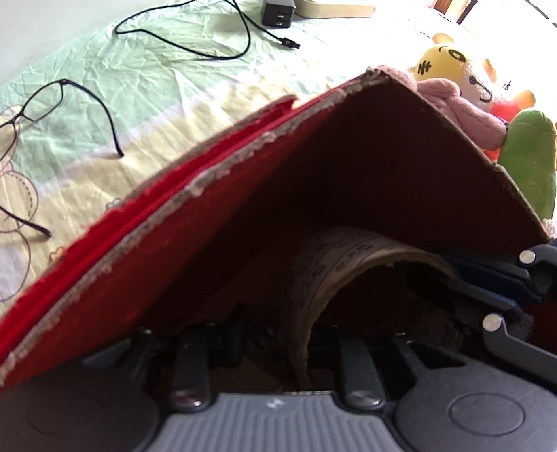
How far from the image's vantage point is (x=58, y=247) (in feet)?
0.616

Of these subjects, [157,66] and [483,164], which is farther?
[157,66]

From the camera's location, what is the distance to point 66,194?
0.679ft

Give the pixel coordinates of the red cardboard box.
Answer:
[186,232]

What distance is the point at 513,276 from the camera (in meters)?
0.086

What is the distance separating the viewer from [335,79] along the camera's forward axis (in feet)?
1.016

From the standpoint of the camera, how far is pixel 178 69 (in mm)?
288

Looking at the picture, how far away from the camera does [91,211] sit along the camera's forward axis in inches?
8.05

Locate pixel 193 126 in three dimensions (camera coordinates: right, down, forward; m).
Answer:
(-0.075, -0.089, 0.252)

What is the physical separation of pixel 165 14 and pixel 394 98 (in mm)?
424

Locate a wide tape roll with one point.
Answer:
[348, 251]

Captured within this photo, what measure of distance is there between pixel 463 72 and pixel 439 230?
24.2 cm

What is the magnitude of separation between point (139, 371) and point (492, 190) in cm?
13.4

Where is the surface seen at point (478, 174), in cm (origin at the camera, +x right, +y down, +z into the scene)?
(7.7, -2.1, 9.7)

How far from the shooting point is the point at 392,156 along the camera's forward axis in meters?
0.125

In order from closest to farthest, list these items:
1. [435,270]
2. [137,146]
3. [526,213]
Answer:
[526,213] < [435,270] < [137,146]

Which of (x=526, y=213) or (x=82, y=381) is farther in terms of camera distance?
(x=526, y=213)

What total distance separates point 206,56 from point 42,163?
0.209m

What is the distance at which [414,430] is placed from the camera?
4.5 centimetres
